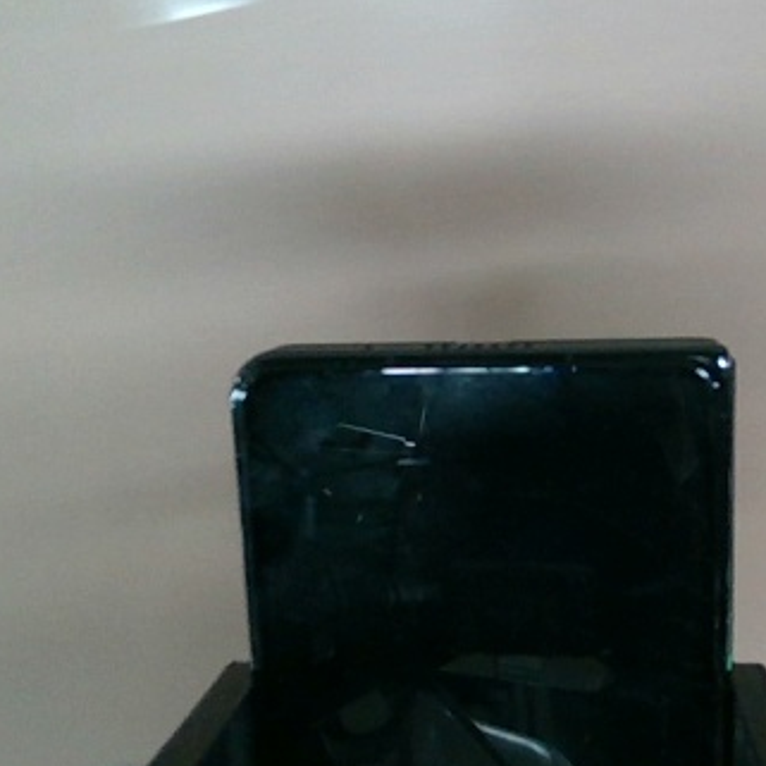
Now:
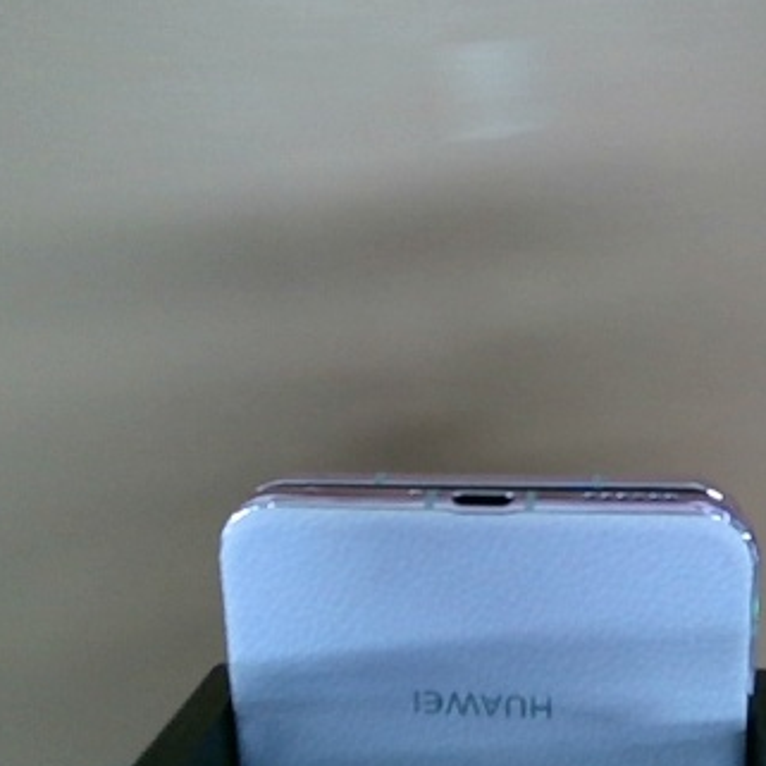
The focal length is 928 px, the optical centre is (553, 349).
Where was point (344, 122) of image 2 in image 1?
[19, 4]
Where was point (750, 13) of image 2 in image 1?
out of view
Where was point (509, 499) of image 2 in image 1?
moved
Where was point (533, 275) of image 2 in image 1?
[271, 201]
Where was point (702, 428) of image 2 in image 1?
hidden
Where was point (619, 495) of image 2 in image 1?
moved
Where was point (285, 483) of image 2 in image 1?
moved
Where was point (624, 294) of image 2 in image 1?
[387, 227]
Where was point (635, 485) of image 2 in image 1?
moved
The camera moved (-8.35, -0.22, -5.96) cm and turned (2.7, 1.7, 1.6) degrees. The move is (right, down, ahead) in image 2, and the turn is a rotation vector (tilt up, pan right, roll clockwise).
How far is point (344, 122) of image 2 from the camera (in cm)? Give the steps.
In image 1: (19, 4)
Lens distortion: small
With the camera's turn undone = (19, 4) rotated by (-2.7, -1.7, -1.6) degrees = (-18, 63)
Disparity in x = -18 - 344 = -362 px
Pixels from centre = -18 - 553 = -571 px
Depth = (focal length * move right - pixels from centre * move ahead) / disparity = (928 * (-8.35) - (-571) * (-5.96)) / (-362) = (-7748.8 - 3403.16) / (-362) = -11151.96 / (-362) = 30.8 cm
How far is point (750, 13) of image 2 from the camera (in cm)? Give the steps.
In image 1: out of view, so can't triangulate
Depth: about 31.3 cm
